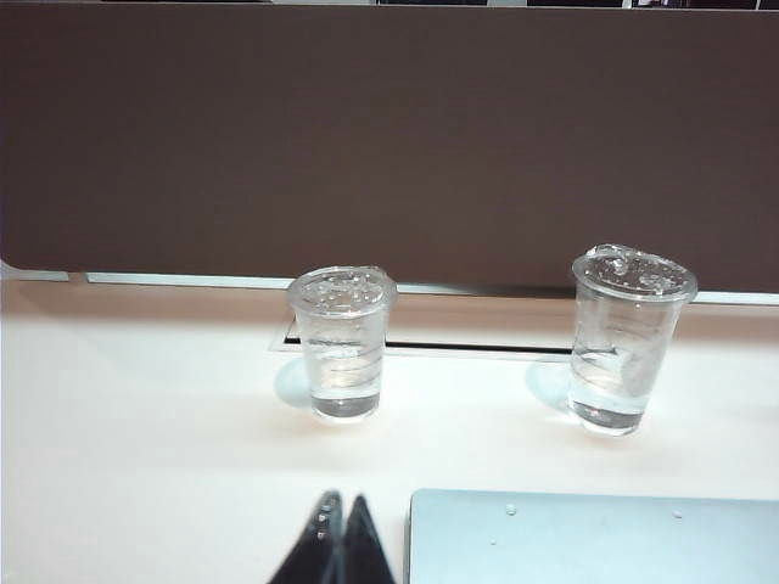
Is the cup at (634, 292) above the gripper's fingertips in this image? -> yes
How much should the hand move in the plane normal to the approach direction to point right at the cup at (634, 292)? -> right 0.186 m / down 0.126 m
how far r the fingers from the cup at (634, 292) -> about 0.382 m
